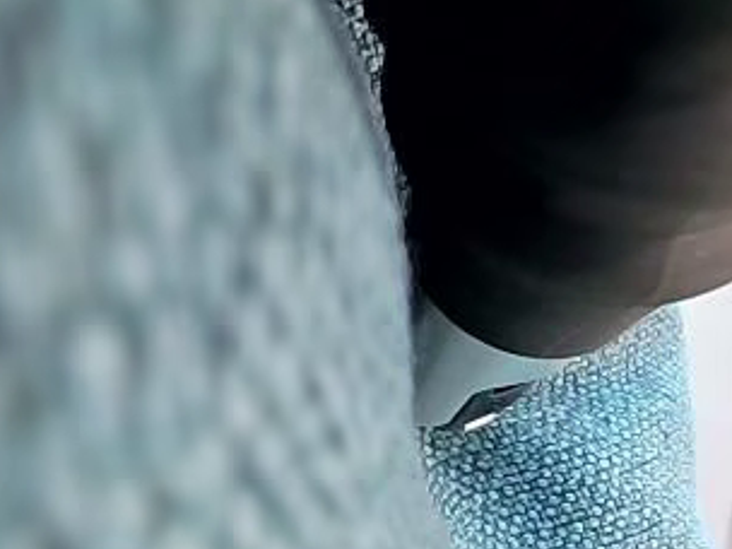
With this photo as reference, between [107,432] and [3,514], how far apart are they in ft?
0.04

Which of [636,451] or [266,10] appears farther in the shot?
[636,451]

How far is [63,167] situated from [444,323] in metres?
0.04

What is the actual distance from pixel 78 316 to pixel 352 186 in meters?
0.03

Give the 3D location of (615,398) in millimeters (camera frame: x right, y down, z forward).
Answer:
(34, 17, 109)

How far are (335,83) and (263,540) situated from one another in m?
0.05

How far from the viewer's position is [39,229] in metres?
0.07

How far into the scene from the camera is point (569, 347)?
0.291ft

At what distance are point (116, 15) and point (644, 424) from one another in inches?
3.42

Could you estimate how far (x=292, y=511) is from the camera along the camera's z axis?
6.9 centimetres

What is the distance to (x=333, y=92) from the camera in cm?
7.9

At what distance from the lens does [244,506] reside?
2.75 inches

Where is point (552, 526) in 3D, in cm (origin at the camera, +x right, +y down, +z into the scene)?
(2.5, 3.5, 10.6)

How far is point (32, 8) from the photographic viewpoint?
0.06 metres

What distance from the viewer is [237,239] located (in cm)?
6.8

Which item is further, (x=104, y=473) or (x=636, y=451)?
(x=636, y=451)

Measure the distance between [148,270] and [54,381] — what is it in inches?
0.55

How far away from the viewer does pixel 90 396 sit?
2.62 inches

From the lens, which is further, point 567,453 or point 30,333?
point 567,453

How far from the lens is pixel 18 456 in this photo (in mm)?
62

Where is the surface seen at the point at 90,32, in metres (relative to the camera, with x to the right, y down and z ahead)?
(-0.025, -0.022, 0.068)
